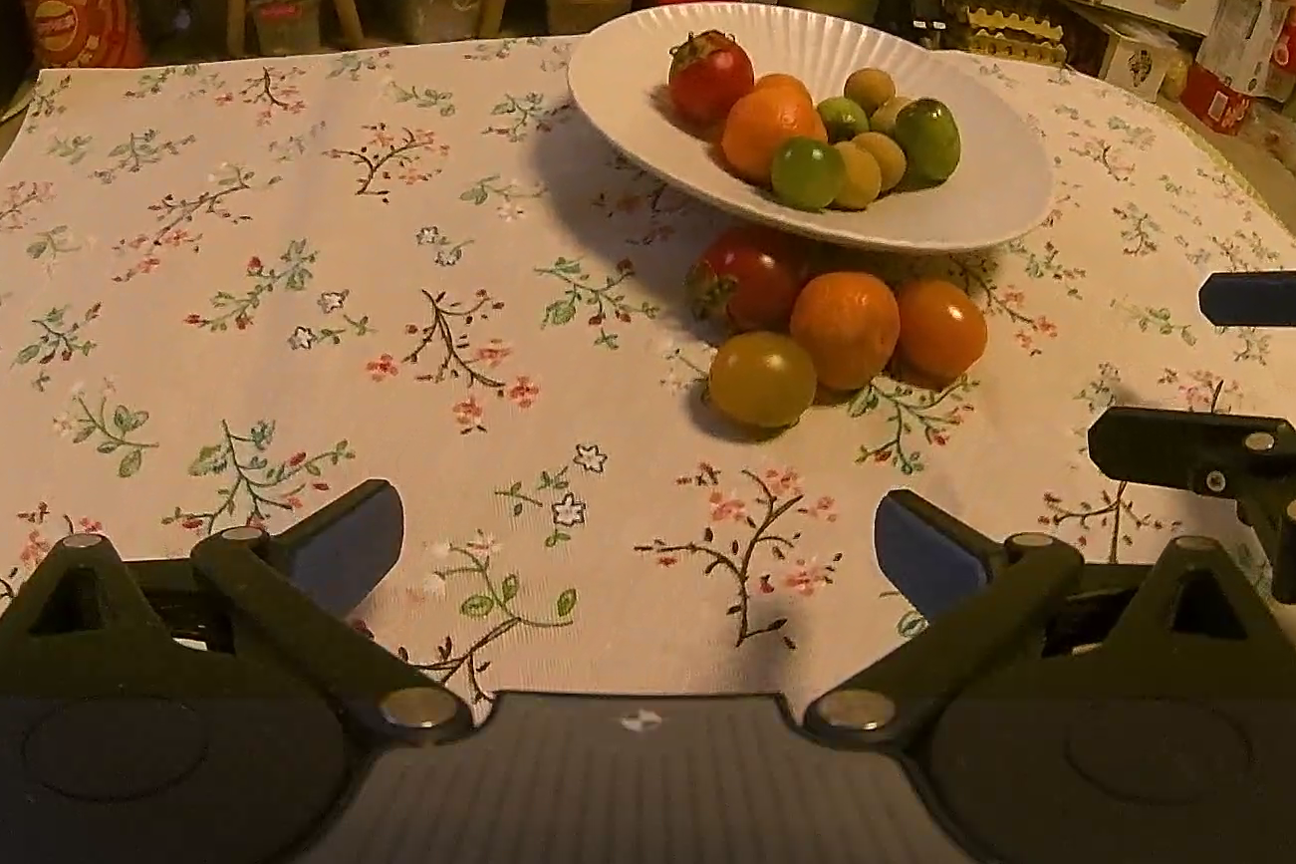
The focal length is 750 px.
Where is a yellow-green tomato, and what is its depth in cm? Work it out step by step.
Pixel: (762, 380)
Endpoints: (707, 381), (816, 381)
Apparent size = 816 - 707 = 109 px
Real size ≈ 3.1 cm
Depth = focal length * real size / apparent size = 750 * 3.1 / 109 = 21.3 cm
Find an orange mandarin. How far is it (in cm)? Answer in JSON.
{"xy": [844, 330], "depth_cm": 21.3}
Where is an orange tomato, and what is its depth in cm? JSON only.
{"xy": [941, 330], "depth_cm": 22.3}
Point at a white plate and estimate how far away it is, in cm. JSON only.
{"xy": [643, 109], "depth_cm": 30.0}
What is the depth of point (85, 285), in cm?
22.6
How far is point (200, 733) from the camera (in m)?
0.048
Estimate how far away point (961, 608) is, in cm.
7.5
